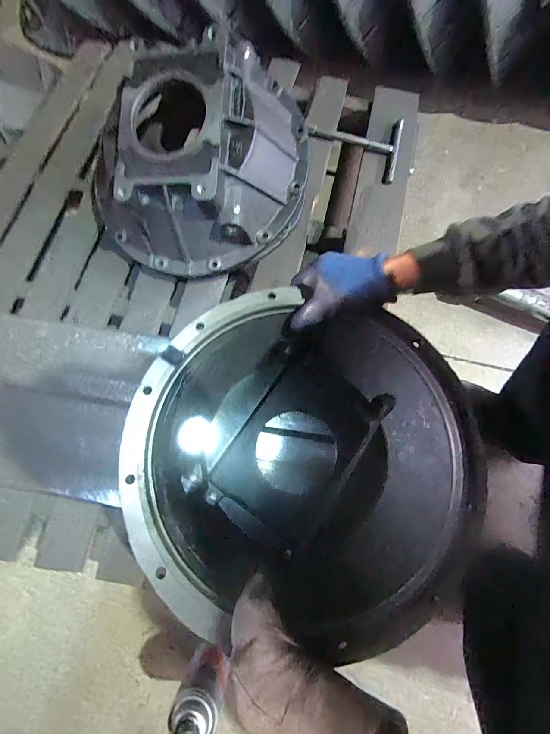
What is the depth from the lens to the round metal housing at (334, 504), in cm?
42.5
